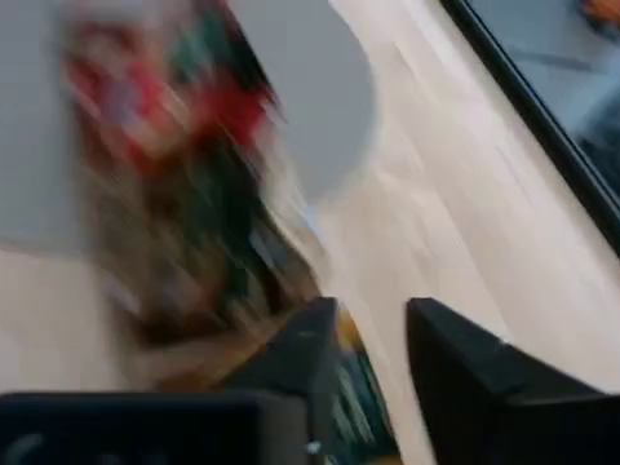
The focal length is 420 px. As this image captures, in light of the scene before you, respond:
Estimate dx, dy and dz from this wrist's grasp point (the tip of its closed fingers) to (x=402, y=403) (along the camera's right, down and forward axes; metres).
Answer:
(0.032, 0.069, 0.102)

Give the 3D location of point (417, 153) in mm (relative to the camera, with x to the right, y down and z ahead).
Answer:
(86, -63, 325)

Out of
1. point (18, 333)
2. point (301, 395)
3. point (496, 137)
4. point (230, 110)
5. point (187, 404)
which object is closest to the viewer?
point (187, 404)

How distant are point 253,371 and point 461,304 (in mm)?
220

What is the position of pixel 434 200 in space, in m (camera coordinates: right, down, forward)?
(0.092, -0.023, 0.301)

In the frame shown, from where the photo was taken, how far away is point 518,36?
8.471 feet

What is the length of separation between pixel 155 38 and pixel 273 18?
8.59 inches

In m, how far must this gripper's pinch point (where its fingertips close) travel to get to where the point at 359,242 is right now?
0.151

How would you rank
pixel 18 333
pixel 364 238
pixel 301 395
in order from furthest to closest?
pixel 364 238
pixel 18 333
pixel 301 395

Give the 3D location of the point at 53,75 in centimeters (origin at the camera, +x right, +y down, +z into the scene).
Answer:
(-15.1, -9.3, 25.2)

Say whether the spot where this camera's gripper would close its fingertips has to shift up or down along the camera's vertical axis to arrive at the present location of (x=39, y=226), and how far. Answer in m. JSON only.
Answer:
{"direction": "up", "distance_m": 0.022}

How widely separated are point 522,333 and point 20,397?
280 mm

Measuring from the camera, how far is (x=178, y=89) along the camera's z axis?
0.529ft

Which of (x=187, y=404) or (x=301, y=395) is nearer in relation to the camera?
(x=187, y=404)

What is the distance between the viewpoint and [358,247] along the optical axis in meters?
0.256

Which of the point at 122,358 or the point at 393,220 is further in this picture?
the point at 393,220

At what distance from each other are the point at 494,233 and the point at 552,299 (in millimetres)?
61

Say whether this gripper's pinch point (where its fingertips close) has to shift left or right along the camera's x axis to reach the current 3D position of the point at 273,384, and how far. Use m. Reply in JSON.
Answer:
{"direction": "left", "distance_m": 0.021}

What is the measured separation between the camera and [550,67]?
249.7cm

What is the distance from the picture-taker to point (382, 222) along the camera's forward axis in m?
0.273

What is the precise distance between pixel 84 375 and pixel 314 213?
146mm

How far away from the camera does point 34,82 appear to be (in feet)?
0.803

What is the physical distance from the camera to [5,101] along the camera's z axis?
23.2cm

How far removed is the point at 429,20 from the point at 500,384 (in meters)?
0.490

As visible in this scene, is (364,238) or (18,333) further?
(364,238)

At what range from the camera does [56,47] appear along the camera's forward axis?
0.264 meters

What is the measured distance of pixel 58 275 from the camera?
193 mm
